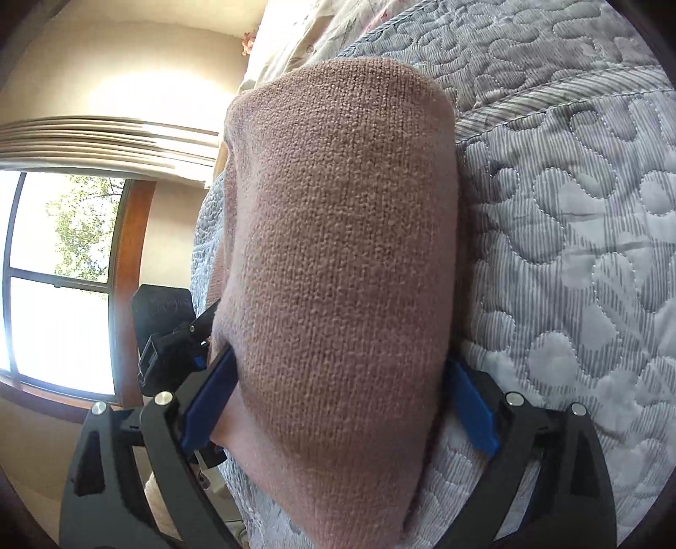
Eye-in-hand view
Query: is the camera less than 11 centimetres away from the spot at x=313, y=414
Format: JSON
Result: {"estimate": true}
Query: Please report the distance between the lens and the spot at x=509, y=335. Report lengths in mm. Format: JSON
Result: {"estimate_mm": 85}
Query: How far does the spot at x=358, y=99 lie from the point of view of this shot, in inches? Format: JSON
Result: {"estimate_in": 3.2}
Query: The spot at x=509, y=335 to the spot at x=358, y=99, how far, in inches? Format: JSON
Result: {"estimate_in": 4.2}
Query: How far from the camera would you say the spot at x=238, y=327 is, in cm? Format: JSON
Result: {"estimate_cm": 9.7}
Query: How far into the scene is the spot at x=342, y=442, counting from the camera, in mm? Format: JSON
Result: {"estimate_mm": 82}
